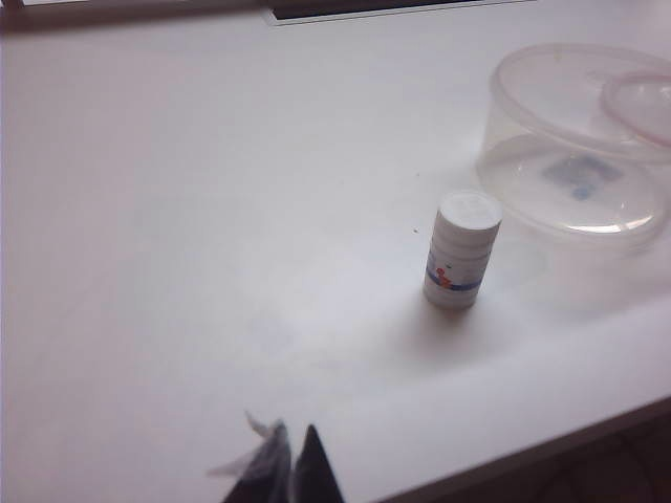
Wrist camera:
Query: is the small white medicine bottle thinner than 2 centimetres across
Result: nope
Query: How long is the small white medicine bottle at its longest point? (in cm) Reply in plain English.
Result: It's about 7.0 centimetres long.
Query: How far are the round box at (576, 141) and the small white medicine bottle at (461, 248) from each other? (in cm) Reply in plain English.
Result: My estimate is 11.0 centimetres.
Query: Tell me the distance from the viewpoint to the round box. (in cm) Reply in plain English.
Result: It's about 28.5 centimetres away.
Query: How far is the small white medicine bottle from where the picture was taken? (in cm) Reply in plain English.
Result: I'd say 24.0 centimetres.
